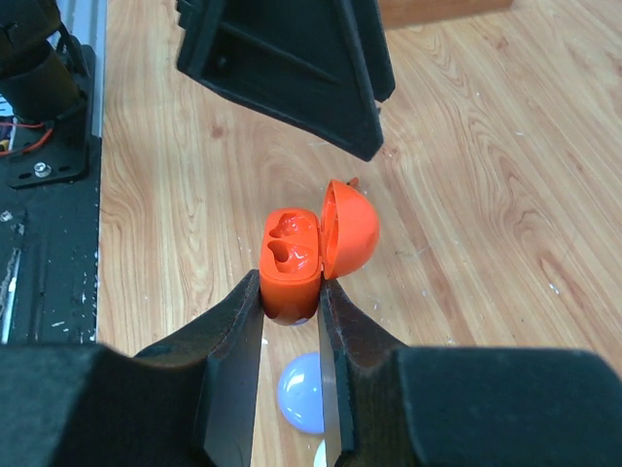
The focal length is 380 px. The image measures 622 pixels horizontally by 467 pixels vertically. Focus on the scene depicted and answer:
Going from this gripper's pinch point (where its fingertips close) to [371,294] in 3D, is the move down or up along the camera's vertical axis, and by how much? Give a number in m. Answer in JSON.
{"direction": "down", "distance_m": 0.030}

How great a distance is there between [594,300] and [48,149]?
1.630 ft

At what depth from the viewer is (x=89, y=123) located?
15.18 inches

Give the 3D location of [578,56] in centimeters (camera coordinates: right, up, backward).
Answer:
(31.4, 20.2, -43.5)

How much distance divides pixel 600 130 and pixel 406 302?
0.282 metres

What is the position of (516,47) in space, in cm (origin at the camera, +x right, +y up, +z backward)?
(24.8, 21.9, -44.5)

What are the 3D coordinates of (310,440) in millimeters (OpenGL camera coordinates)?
(2, -137, -246)

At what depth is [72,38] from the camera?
42.4cm

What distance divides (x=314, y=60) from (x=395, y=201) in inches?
8.34

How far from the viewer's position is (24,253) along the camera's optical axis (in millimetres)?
313

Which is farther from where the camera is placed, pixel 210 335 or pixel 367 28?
pixel 367 28

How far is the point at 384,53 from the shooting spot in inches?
8.32

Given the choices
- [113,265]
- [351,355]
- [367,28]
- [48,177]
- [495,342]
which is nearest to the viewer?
[351,355]

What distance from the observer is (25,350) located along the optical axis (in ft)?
0.112

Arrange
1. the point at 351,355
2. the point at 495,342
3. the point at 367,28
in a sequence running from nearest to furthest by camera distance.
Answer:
the point at 351,355 < the point at 367,28 < the point at 495,342

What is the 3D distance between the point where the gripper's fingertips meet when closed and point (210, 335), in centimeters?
6.6

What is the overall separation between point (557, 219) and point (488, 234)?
0.066 metres

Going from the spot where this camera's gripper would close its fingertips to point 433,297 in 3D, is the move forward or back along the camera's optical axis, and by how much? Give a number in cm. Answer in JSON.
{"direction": "forward", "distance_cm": 14.4}

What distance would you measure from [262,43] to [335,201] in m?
0.064

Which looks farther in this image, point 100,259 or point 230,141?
point 230,141

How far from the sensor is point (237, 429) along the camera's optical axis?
0.089 m

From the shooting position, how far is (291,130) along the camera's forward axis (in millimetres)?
382

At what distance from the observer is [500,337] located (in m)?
0.277

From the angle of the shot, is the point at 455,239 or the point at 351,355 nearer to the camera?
the point at 351,355

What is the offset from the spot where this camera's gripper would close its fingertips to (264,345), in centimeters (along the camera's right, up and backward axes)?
(-2.5, -6.4, -12.8)

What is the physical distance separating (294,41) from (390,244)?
208 mm

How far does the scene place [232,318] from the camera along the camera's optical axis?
96mm
